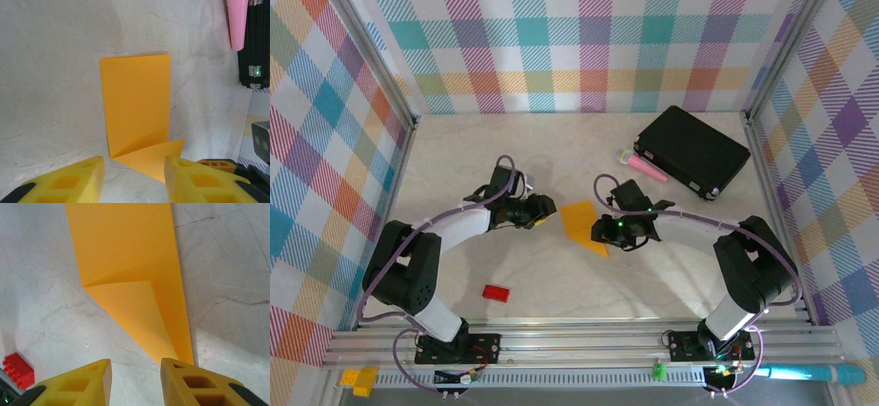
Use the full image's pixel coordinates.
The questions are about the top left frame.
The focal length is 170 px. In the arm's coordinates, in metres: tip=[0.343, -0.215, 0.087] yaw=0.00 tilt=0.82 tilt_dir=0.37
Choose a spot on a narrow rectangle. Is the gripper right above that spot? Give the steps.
Narrow rectangle: pixel (137, 97)
Where the gripper would land: (76, 133)
Error right in the image ≈ 0.071 m
Error up in the image ≈ 0.022 m
Image right, in the arm's axes = (cos(yaw), sin(yaw)) = (cos(0.00), sin(0.00)) = (1.000, 0.000)
Image up, in the arm's axes = (-sin(yaw), cos(yaw)) = (0.000, 1.000)
Move = error right × image right + error up × image up = 0.071 × (1.000, 0.000) + 0.022 × (0.000, 1.000) = (0.071, 0.022) m
Goal = tip + move = (0.343, -0.215) + (0.071, 0.022) = (0.414, -0.193) m
Length of the move = √(0.071² + 0.022²) = 0.074 m
Lined up (within 0.02 m)? 0.074 ≥ 0.02, so no
